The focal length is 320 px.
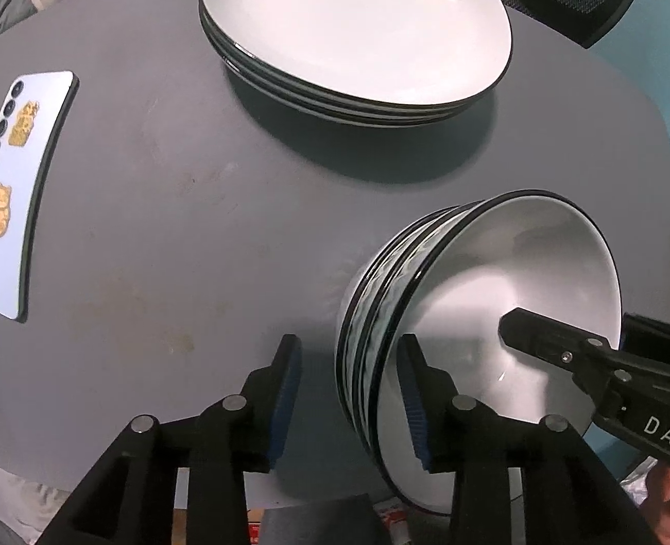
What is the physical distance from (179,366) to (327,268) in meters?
0.091

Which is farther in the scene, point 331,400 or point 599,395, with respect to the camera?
point 331,400

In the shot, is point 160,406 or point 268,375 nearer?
point 268,375

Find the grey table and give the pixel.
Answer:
(168, 202)

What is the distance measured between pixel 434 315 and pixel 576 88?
260 millimetres

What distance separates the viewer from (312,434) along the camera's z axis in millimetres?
158

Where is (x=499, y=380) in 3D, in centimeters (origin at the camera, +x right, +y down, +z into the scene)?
(8.8, 5.9, 14.8)

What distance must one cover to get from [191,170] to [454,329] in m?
0.148

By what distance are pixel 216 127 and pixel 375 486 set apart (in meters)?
0.227

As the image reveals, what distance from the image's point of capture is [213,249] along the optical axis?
0.474ft

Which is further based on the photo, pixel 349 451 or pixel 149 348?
pixel 349 451

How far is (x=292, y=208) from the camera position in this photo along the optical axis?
0.494 ft

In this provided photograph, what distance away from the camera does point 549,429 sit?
5.9cm

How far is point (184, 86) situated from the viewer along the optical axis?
0.135 metres

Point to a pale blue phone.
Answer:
(15, 193)

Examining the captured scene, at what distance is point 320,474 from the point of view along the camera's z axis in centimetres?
16.0

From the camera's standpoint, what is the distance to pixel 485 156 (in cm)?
17.0

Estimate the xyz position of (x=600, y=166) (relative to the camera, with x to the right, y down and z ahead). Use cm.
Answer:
(23.6, -9.2, 19.7)

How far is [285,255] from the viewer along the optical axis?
151 millimetres
